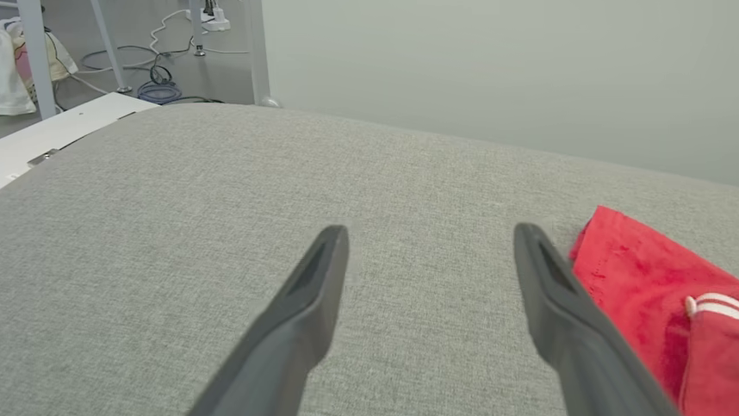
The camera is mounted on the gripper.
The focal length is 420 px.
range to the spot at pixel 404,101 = 65 centimeters
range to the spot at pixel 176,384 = 20 centimeters
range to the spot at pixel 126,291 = 24 centimeters
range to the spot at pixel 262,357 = 7 centimeters
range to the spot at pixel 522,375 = 20 centimeters
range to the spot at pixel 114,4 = 194 centimeters
